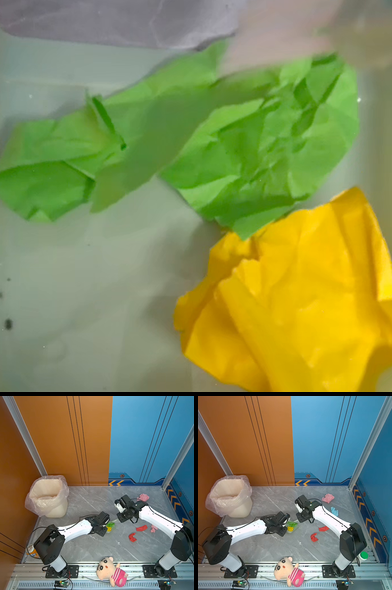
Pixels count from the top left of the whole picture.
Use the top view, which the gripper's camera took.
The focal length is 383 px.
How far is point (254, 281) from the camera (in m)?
0.09
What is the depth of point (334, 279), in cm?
9.2
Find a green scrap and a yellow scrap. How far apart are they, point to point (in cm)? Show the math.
Green scrap: pixel (259, 154), depth ≈ 10.3 cm
Yellow scrap: pixel (294, 302), depth ≈ 9.1 cm
Offset across the image ≈ 3.6 cm
Depth offset = 10.3 - 9.1 = 1.2 cm
Distance = √(offset across the image² + depth offset²) = √(3.6² + 1.2²) = 3.8 cm
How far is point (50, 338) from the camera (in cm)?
10.6
